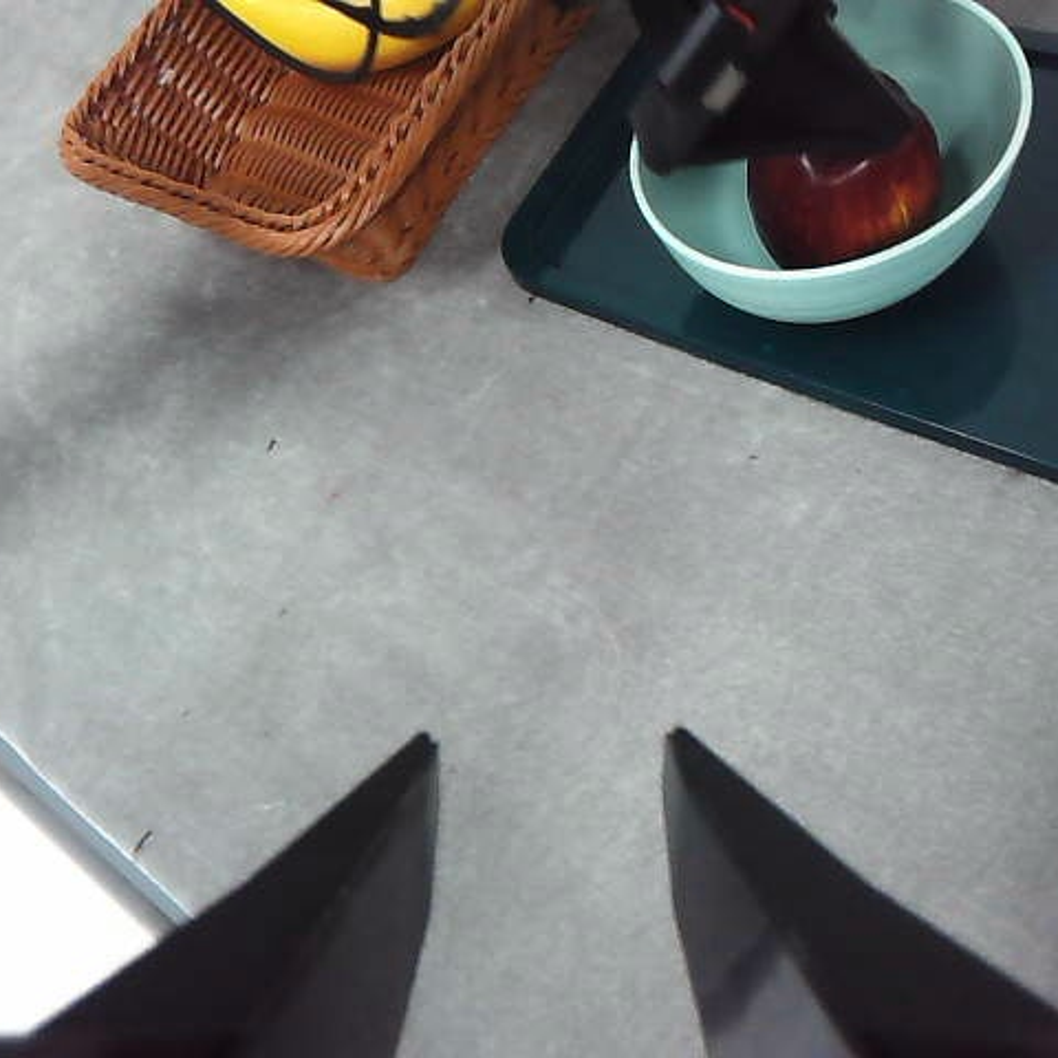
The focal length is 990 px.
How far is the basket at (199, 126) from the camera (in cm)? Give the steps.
Physical size: about 19.0 cm
Edge pixels: (62, 139), (494, 139)
Size in the image = 494 - 62 = 432 px
Distance from the camera = focal length * physical size / size in the image = 990 * 19.0 / 432 = 43.5 cm
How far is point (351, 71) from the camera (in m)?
0.450
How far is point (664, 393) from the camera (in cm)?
35.8
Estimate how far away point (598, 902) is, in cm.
29.1
